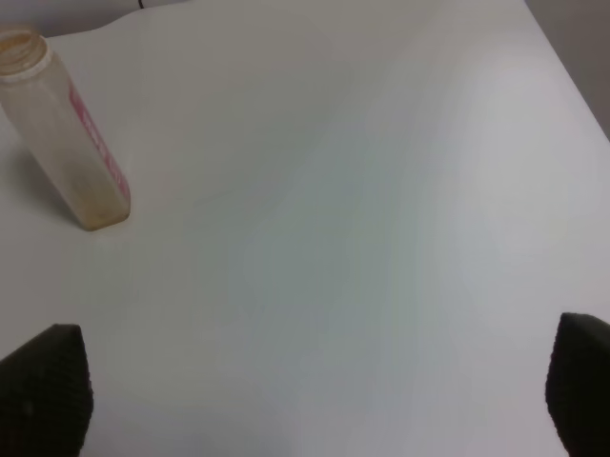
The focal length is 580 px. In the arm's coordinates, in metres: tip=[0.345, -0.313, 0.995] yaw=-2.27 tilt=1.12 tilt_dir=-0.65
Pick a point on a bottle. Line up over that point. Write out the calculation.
Bottle: pixel (43, 105)
Where the gripper would land: below the picture
Error right in the picture ≈ -0.158 m
Error up in the picture ≈ 0.225 m
Picture right, in the arm's axes = (cos(yaw), sin(yaw)) = (cos(-2.27), sin(-2.27)) = (-0.644, -0.765)
Picture up, in the arm's axes = (-sin(yaw), cos(yaw)) = (0.765, -0.644)
Move = error right × picture right + error up × picture up = -0.158 × (-0.644, -0.765) + 0.225 × (0.765, -0.644) = (0.274, -0.024) m
Target = tip + move = (0.345, -0.313) + (0.274, -0.024) = (0.619, -0.337) m
Distance to move = √(0.274² + (-0.024)²) = 0.275 m
Lined up already (within 0.02 m)? 0.275 ≥ 0.02, so no
